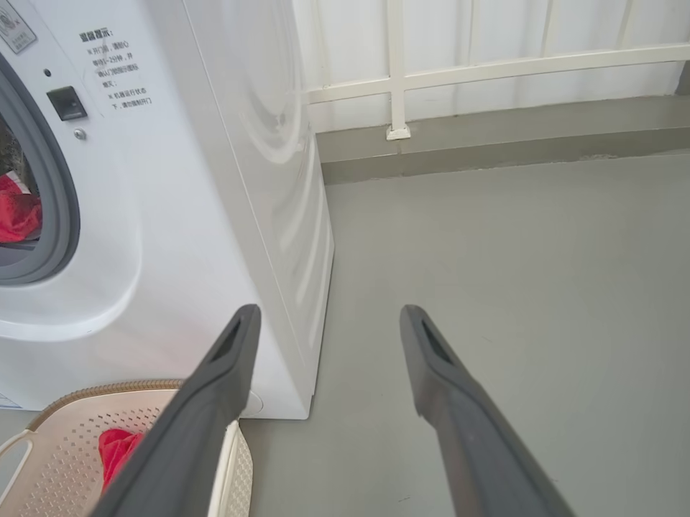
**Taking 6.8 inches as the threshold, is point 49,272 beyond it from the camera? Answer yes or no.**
yes

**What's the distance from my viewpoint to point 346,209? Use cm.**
around 95.6 centimetres

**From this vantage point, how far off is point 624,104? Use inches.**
around 41.5 inches

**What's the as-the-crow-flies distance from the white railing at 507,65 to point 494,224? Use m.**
around 0.489 metres

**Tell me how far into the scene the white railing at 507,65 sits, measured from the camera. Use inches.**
around 38.6 inches

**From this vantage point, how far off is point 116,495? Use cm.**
around 5.1 centimetres

